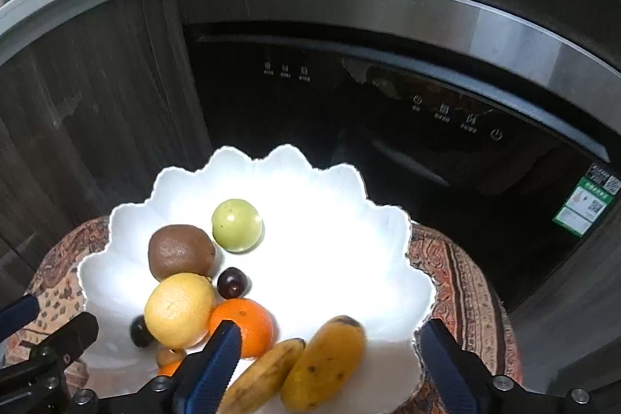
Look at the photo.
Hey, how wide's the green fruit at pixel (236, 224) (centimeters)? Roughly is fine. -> My estimate is 5 cm.
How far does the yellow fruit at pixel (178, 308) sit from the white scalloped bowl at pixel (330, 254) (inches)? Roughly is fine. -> About 5 in.
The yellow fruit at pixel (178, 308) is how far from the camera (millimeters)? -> 189 mm or so.
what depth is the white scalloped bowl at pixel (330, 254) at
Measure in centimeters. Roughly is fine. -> Maybe 26 cm.
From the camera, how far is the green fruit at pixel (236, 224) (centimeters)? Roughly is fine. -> Approximately 25 cm.
